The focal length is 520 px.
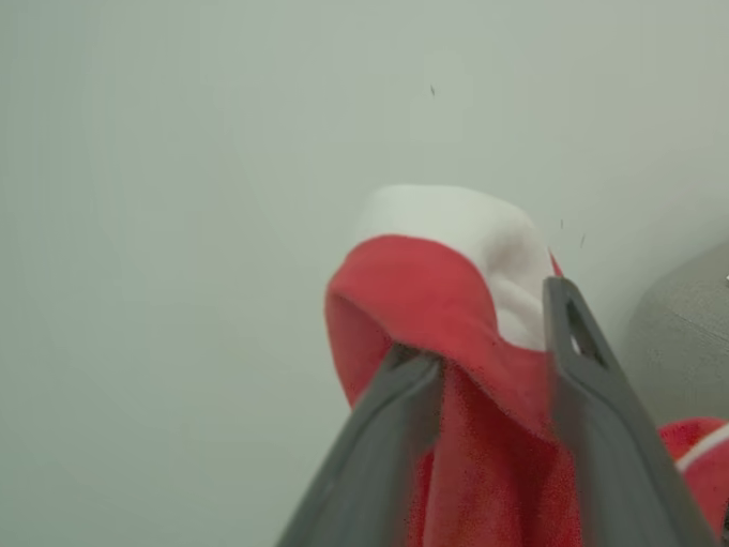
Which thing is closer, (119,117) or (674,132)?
(119,117)

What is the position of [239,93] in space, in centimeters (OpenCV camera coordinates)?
(-11.5, -17.2, 53.4)

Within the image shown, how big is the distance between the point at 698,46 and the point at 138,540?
3.157 feet

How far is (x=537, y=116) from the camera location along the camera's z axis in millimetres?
620

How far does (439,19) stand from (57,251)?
0.435m

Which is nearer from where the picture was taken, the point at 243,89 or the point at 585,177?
the point at 243,89

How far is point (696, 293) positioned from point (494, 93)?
34.0 cm

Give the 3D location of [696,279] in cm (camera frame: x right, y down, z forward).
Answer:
(40.0, 0.7, 55.5)

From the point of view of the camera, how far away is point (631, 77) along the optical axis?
0.639 meters

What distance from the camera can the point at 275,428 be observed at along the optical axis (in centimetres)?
65.1

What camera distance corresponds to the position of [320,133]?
563 millimetres

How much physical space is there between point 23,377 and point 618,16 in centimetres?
77.0

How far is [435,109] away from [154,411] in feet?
1.460

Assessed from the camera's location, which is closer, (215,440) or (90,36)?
(90,36)

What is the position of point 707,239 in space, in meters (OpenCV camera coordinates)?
(0.574, -0.060, 0.768)

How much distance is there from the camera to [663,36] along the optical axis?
2.074 feet

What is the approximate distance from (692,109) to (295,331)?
0.644m

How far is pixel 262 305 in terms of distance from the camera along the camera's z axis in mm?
604

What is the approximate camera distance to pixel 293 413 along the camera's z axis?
2.140 ft

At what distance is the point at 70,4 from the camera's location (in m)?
0.480

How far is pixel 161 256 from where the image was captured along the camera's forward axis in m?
0.562
